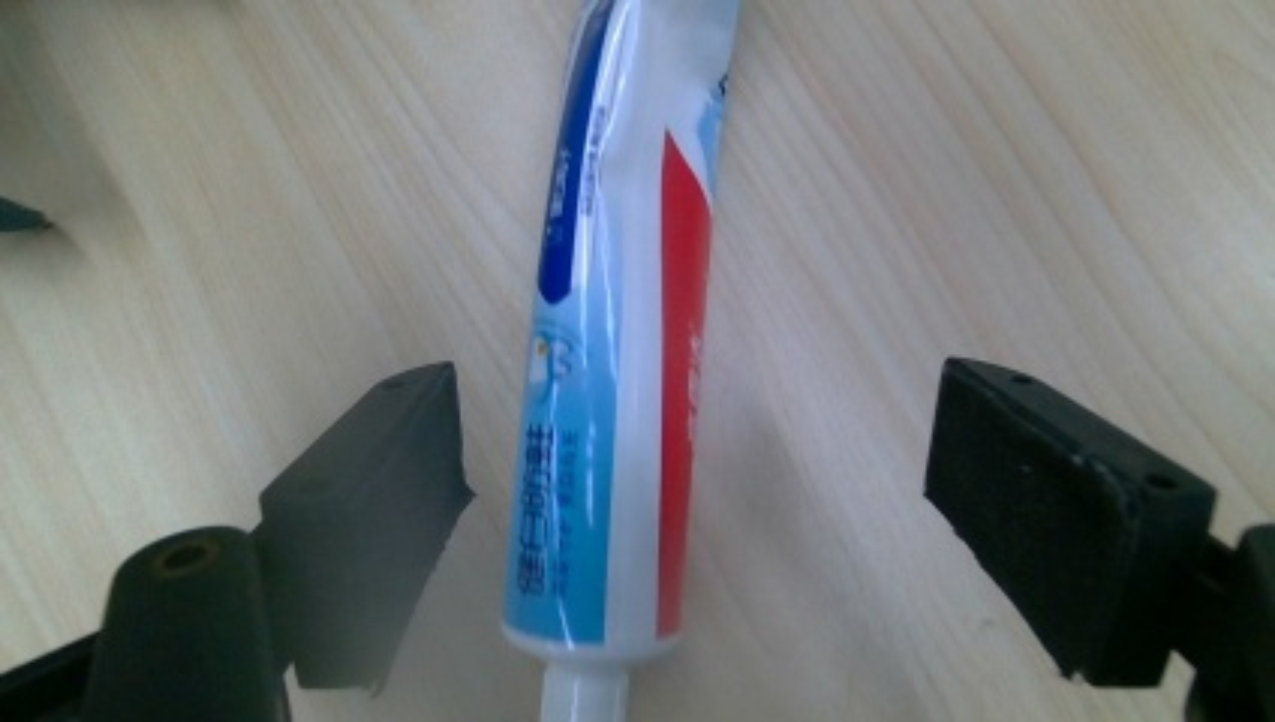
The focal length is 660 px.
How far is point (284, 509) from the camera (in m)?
0.064
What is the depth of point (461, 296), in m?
0.168
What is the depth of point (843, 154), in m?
0.174
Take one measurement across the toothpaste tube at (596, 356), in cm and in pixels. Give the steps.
True span ~ 3.7 cm
Edge pixels: (528, 350), (699, 366)
Span in pixels = sqrt((699 - 528)**2 + (366 - 350)**2) = 172 px
